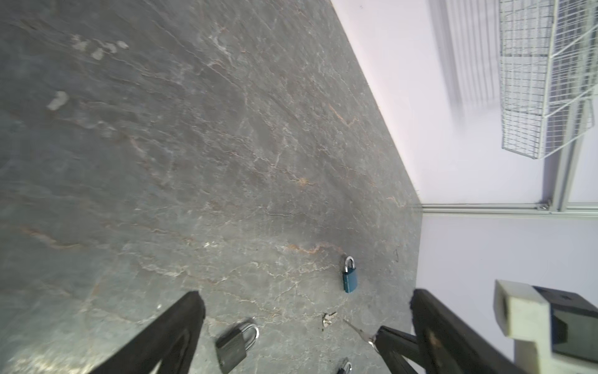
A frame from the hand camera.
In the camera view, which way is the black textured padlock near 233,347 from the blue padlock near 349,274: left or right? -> left
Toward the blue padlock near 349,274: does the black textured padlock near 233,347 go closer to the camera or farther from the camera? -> farther
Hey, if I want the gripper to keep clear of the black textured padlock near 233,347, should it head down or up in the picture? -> up
